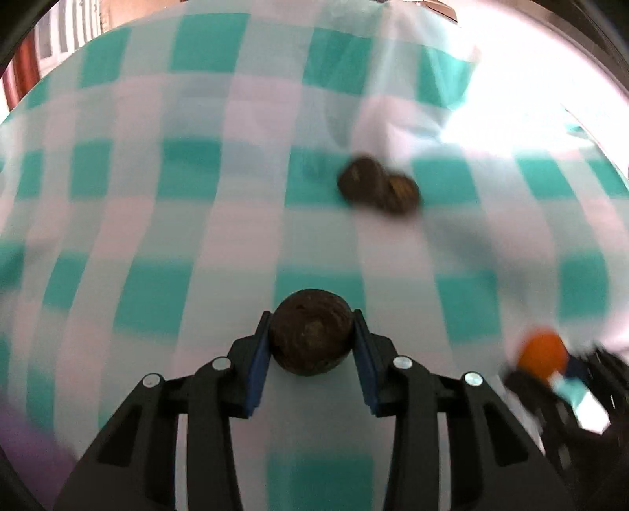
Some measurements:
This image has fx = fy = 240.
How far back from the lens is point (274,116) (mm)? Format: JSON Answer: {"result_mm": 166}
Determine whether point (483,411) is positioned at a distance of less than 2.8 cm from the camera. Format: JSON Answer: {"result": false}
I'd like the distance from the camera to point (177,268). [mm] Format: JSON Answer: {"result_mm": 146}
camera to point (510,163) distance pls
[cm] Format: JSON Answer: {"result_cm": 16.2}
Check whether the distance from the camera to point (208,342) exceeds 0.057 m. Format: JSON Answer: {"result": true}
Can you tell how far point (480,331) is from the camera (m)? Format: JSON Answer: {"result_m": 0.139}
